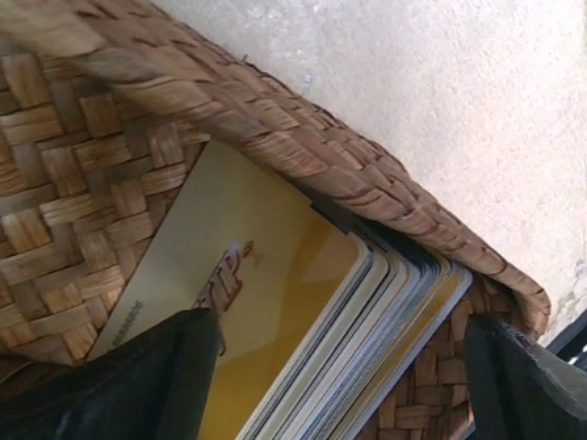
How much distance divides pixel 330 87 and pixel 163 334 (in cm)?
8.8

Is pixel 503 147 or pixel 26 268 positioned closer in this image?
pixel 26 268

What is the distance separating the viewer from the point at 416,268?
0.149 m

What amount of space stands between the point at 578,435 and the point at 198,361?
90mm

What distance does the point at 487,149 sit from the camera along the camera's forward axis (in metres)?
0.210

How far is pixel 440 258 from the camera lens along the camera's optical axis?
0.511 feet

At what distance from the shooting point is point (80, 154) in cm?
15.2

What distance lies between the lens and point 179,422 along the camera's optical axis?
0.402ft

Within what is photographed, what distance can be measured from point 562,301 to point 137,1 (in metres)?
0.266

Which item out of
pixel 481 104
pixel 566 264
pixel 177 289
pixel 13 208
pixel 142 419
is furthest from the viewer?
pixel 566 264

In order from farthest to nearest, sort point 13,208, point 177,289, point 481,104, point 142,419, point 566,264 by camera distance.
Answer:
point 566,264
point 481,104
point 177,289
point 13,208
point 142,419

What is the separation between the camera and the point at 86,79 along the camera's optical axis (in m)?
0.143

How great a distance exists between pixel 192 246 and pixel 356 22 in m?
0.080

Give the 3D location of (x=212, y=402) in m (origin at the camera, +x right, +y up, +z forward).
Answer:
(-0.023, -0.052, 0.164)

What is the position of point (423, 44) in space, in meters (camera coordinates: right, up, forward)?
(0.041, 0.055, 0.174)

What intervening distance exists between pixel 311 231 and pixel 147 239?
0.051m

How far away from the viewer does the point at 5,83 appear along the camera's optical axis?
13.7 cm

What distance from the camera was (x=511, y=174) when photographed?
22.3 centimetres

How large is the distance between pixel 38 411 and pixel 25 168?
0.267 ft

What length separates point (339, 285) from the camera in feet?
0.480

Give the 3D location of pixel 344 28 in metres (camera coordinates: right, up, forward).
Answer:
(0.015, 0.054, 0.161)

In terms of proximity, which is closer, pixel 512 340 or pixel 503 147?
pixel 512 340
